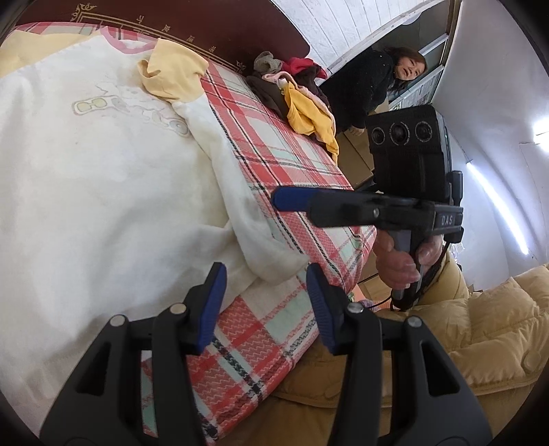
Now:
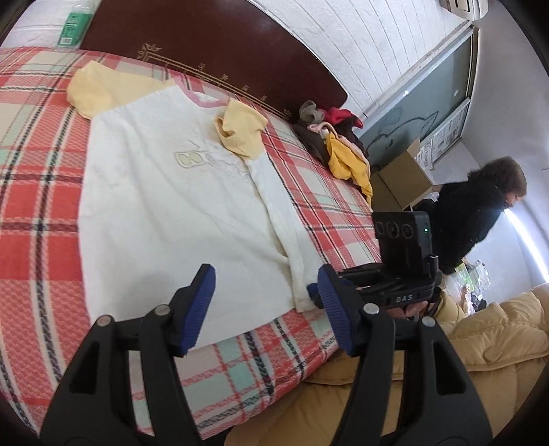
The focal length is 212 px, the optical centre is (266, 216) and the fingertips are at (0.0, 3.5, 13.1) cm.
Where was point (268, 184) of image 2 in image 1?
[204, 133]
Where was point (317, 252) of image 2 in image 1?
[271, 217]
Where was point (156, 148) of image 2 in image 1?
[52, 101]
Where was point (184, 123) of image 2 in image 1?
[98, 70]
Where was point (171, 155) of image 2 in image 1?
[68, 106]
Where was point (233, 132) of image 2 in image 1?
[159, 71]
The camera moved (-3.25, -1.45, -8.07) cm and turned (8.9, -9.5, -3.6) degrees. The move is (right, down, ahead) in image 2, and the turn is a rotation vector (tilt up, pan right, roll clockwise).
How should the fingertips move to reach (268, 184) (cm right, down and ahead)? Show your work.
In image 1: (204, 133)
Lens distortion: too large to triangulate
Depth by eye ≈ 32.4 cm
Right of the camera = (x - centre x) * depth / focal length = (268 - 266) * 32.4 / 212 = 0.3 cm
Down from the camera = (y - centre y) * depth / focal length = (184 - 216) * 32.4 / 212 = -4.9 cm
Offset = (right, down, depth) - fingertips = (0.3, -4.9, 32.4) - (0.0, 3.5, 13.1) = (0.3, -8.4, 19.3) cm
Would the fingertips close on that exact spot? no
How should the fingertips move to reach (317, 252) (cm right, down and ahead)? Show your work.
In image 1: (271, 217)
Lens distortion: too large to triangulate
Depth by eye ≈ 31.0 cm
Right of the camera ≈ 7.6 cm
Down from the camera ≈ 5.4 cm
Offset = (right, down, depth) - fingertips = (7.6, 5.4, 31.0) - (0.0, 3.5, 13.1) = (7.6, 1.9, 17.9) cm
Would the fingertips close on that exact spot? no
